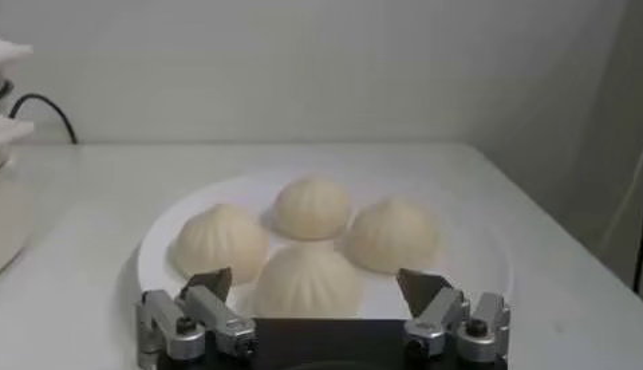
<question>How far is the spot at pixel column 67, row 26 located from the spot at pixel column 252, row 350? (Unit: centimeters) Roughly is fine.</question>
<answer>63</answer>
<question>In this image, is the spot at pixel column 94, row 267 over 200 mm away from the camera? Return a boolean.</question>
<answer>True</answer>
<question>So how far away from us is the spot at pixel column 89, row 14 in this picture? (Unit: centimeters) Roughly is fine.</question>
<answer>59</answer>
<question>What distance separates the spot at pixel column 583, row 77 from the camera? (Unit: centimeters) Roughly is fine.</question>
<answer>66</answer>
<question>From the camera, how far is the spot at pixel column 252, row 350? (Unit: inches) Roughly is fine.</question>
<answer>6</answer>
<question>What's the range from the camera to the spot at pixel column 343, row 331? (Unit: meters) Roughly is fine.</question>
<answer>0.16</answer>
